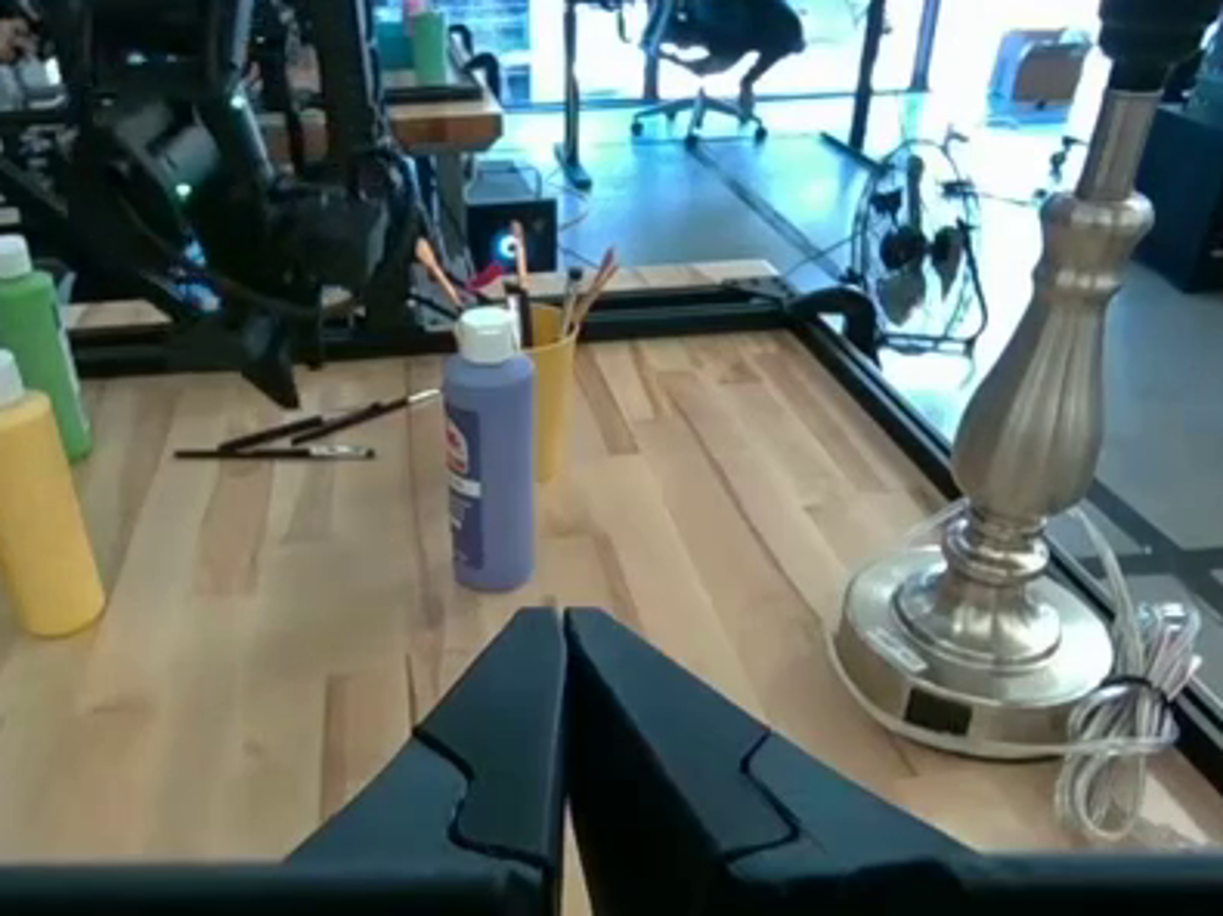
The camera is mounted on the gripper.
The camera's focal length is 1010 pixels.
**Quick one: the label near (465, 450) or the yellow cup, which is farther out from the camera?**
The yellow cup lies farther out.

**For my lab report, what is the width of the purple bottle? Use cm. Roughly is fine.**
Around 5 cm across.

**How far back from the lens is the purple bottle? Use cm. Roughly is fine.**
53 cm or so.

